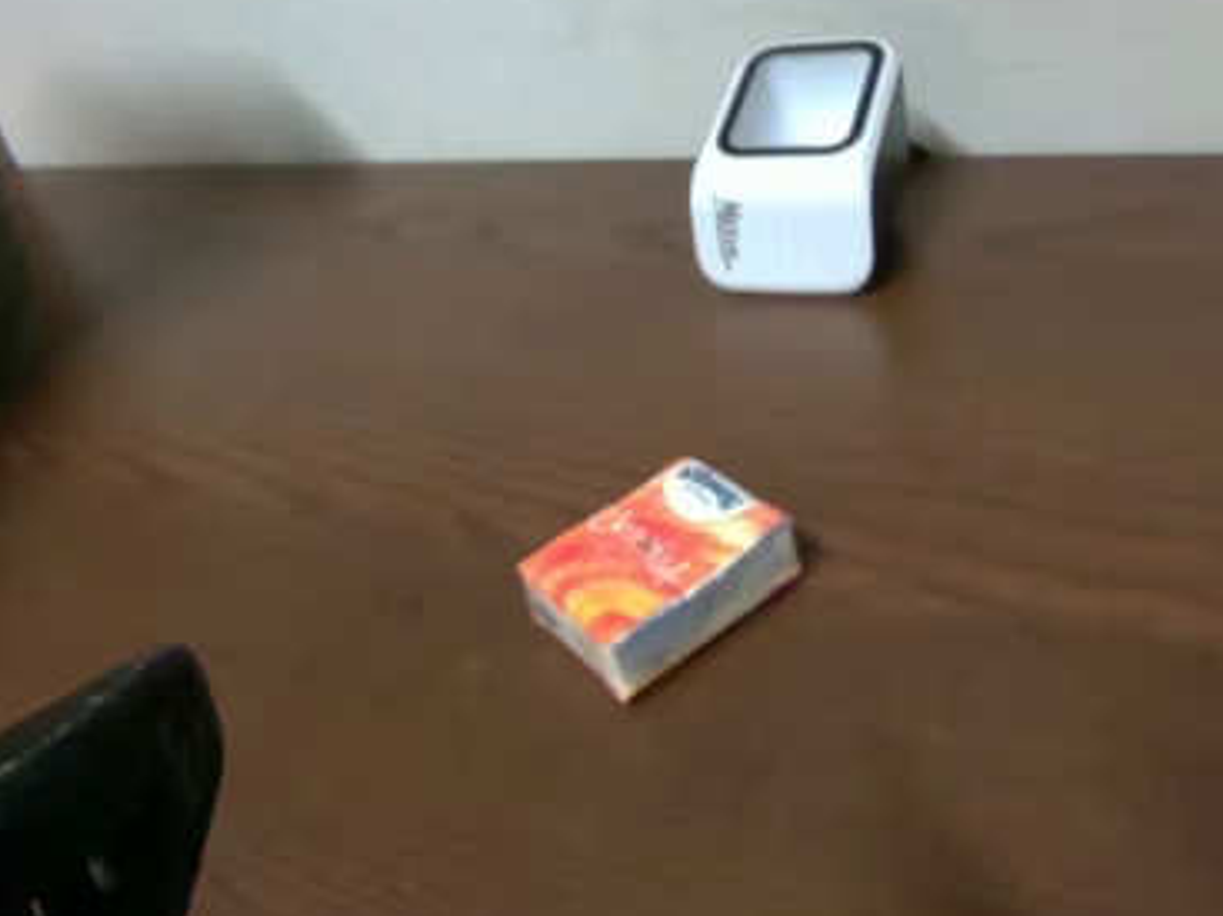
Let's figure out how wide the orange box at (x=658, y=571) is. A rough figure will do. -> 7 cm.
